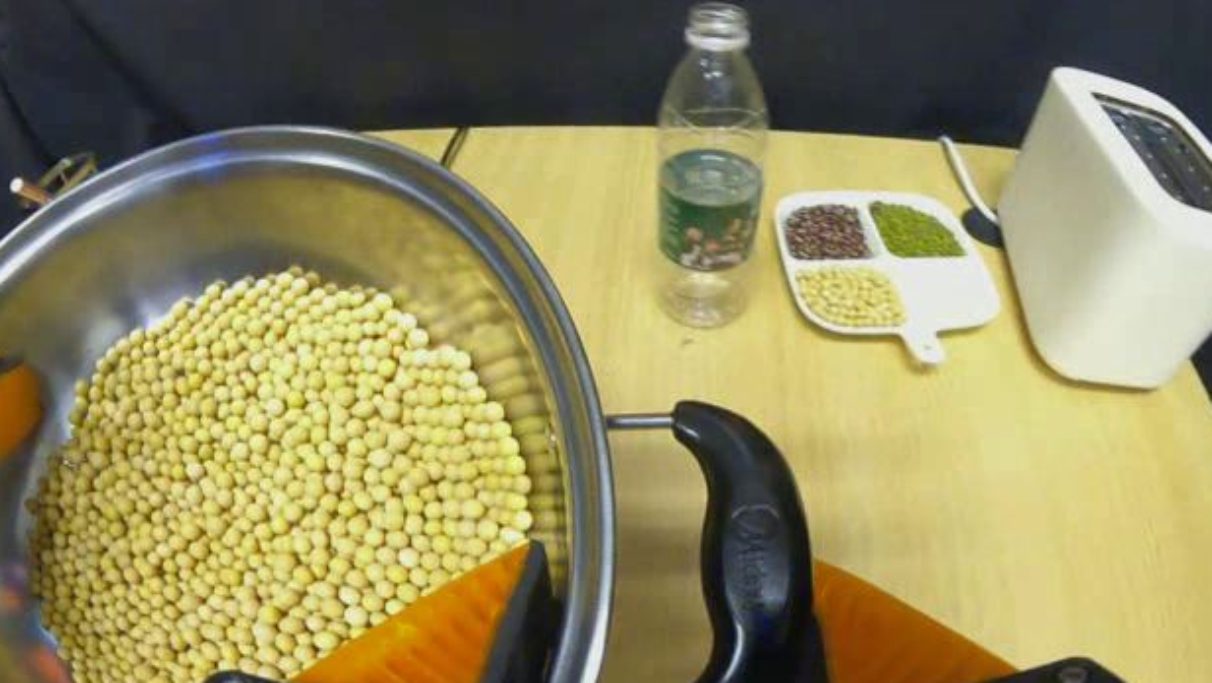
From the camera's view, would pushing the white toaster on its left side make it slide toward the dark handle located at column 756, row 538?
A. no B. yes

A. no

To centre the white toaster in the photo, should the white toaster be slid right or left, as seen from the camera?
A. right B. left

B. left

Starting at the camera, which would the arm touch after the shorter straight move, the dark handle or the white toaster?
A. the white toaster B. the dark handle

B. the dark handle

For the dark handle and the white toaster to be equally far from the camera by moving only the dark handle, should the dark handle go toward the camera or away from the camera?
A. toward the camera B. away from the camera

B. away from the camera

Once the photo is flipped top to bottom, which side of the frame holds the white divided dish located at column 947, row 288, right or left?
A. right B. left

A. right

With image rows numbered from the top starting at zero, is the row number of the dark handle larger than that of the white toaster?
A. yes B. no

A. yes

